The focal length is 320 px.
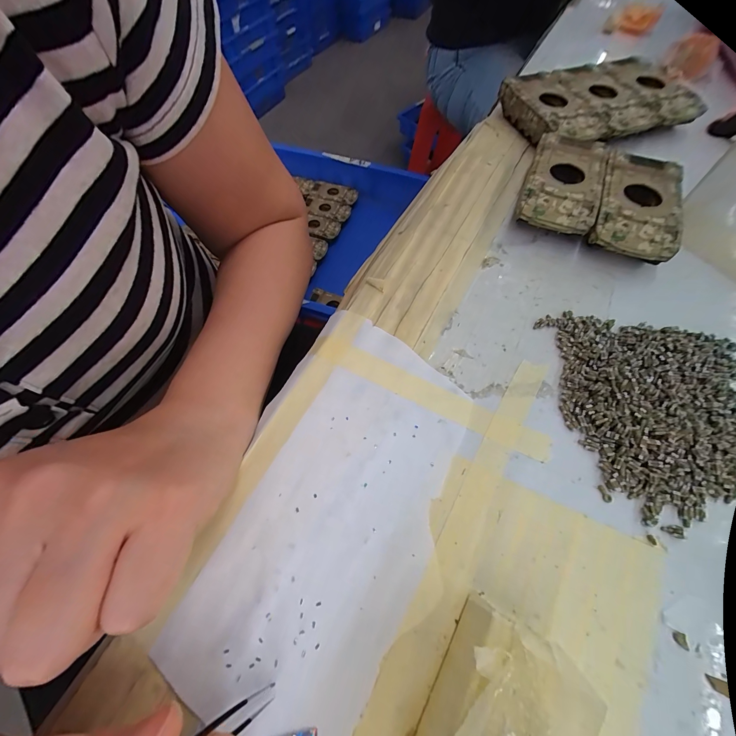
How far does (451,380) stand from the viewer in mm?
187

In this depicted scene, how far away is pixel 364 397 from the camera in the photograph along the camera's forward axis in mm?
182

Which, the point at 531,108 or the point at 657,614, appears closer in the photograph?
the point at 657,614

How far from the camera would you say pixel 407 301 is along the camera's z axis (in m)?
0.205

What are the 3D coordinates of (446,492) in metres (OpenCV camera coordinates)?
(0.039, 0.061, 0.160)

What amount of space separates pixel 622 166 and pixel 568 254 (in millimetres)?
77

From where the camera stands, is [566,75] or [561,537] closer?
[561,537]

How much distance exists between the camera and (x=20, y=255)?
134 mm

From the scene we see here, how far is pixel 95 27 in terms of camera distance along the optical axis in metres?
0.123

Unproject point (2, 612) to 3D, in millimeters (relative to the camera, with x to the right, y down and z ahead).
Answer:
(-102, 68, 91)

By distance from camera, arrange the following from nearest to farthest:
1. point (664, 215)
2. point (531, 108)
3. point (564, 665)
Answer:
1. point (564, 665)
2. point (664, 215)
3. point (531, 108)

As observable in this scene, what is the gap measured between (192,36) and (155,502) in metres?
0.215

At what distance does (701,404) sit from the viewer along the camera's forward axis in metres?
0.173

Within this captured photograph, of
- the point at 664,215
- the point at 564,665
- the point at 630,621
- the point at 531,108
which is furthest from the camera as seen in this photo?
the point at 531,108

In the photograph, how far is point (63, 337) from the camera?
6.19 inches

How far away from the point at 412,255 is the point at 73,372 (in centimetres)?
20.7

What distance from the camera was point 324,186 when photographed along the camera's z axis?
2.263 ft

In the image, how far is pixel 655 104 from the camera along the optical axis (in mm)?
276

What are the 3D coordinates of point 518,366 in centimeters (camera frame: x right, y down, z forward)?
(8.9, -0.1, 19.1)

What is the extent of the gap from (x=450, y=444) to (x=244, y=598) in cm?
11.8

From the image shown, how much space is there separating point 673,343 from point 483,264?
11.8 centimetres

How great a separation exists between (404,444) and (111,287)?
0.169m

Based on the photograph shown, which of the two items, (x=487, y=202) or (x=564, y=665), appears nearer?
(x=564, y=665)
